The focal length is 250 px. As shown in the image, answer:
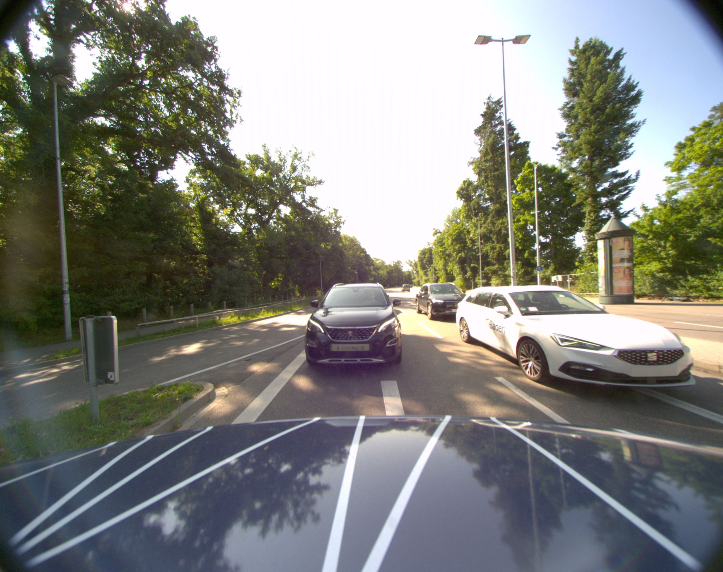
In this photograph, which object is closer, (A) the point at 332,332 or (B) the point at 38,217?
(A) the point at 332,332

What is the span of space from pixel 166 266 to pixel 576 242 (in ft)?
140

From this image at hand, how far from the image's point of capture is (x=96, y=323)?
12776 mm

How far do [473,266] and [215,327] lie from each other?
151 ft

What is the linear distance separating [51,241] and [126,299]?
3.64 meters

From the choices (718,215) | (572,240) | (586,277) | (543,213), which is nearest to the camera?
(718,215)

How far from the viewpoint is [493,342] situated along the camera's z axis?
492 cm

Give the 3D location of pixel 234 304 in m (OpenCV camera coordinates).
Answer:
(-10.66, 1.25, 21.05)

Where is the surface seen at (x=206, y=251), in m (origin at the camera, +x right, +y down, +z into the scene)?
(-12.94, -3.06, 21.02)

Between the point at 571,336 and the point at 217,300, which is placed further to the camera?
the point at 217,300

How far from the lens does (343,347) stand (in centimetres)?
432

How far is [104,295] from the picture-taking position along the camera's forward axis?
12682 mm

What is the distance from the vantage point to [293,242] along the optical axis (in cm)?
3358

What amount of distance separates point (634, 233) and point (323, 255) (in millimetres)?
31845

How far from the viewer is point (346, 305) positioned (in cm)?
669

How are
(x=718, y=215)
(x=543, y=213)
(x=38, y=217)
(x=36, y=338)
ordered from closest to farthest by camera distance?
(x=36, y=338) → (x=38, y=217) → (x=718, y=215) → (x=543, y=213)

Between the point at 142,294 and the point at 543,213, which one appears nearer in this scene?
the point at 142,294

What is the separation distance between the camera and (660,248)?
1626 centimetres

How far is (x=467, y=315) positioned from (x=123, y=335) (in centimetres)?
1422

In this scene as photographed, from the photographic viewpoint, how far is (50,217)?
12438mm

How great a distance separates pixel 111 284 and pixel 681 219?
32.4m

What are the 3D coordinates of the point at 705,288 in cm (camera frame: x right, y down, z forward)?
(1967, 1, 1456)

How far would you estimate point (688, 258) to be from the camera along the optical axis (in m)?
15.4
